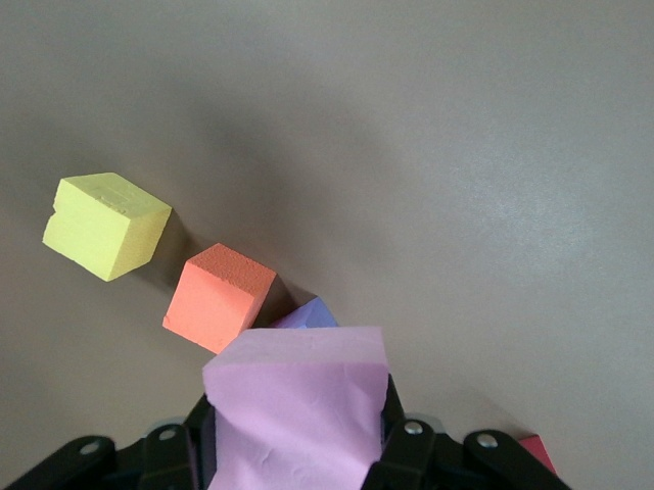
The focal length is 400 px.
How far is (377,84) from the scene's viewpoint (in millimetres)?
298

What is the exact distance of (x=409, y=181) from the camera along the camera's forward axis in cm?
31.1

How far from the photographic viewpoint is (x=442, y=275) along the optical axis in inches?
12.83

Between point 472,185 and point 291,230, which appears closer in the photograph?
point 472,185

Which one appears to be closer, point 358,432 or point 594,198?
point 358,432

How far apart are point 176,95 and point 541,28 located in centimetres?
27.9

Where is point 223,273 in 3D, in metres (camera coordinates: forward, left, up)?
(0.304, 0.082, -0.020)

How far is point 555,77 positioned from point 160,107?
0.305 metres

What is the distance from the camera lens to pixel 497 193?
303 mm

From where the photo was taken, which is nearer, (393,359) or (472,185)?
(472,185)

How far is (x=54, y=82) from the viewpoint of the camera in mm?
337

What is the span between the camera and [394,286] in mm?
335

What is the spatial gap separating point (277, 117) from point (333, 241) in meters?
0.110

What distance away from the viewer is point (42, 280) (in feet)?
1.281

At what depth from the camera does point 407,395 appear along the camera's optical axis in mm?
358

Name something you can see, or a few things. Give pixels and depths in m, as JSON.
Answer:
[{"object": "orange block", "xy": [218, 297], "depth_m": 0.299}, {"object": "pink block", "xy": [297, 418], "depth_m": 0.130}, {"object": "purple block", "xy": [312, 315], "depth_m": 0.316}, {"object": "yellow block", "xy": [105, 224], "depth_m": 0.298}]

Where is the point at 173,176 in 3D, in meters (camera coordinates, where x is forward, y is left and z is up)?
(0.342, 0.136, 0.061)

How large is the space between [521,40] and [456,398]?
0.958ft
